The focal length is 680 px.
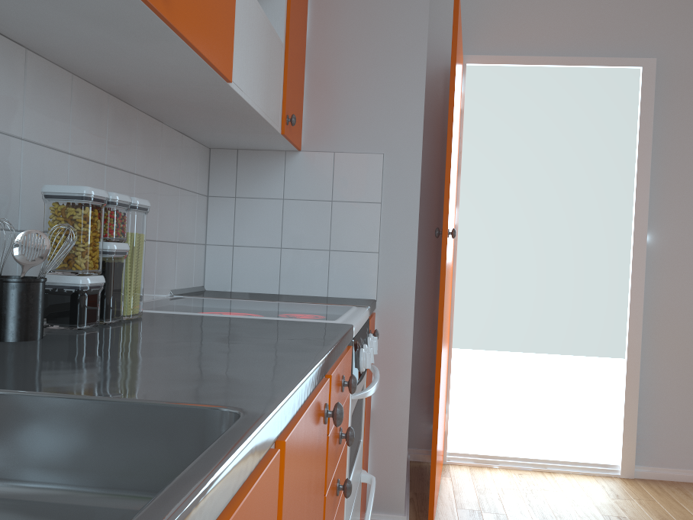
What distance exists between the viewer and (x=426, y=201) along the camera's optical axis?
11.3 feet

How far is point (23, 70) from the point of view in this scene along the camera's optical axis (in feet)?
4.48

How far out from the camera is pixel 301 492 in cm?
87

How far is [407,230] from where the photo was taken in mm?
2540

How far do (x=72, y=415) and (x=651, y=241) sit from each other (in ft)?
10.5

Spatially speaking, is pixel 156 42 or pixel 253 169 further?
pixel 253 169

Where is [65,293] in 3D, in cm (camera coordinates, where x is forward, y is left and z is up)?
(122, 51, -6)

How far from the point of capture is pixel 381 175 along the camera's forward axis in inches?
100

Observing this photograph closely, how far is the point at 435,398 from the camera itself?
2517mm

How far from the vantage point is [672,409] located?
3327 millimetres

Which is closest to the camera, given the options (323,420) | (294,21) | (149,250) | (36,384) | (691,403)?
(36,384)

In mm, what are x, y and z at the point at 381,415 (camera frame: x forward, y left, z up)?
(2551, -131, -588)

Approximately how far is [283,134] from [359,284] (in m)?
0.65

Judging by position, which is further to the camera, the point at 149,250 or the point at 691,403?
the point at 691,403

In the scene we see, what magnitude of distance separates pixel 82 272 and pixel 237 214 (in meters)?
1.39

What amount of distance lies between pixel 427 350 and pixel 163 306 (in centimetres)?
189

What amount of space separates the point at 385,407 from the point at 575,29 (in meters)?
2.13

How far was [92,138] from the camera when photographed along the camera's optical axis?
5.48 feet

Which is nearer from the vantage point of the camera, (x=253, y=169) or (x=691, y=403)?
(x=253, y=169)

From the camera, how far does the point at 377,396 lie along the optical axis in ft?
8.37

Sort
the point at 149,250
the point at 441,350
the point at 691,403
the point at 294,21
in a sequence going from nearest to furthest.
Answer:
the point at 149,250
the point at 294,21
the point at 441,350
the point at 691,403

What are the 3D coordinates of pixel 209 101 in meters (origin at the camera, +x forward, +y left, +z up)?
(1.79, 0.36, 0.42)

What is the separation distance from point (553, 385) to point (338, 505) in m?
11.3
